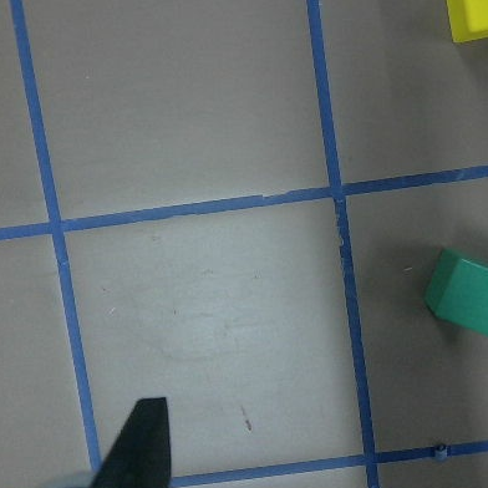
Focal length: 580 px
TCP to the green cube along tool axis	29 cm.
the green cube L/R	Right.
